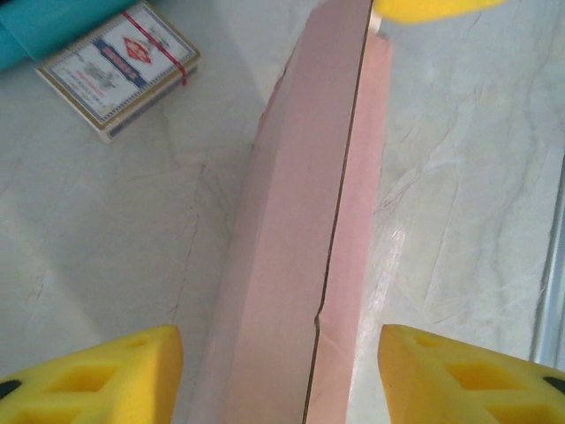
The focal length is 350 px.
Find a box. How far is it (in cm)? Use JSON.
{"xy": [115, 72], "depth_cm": 22.6}
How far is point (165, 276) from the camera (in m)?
0.221
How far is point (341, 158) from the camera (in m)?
0.102
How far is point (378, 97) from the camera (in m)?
0.116
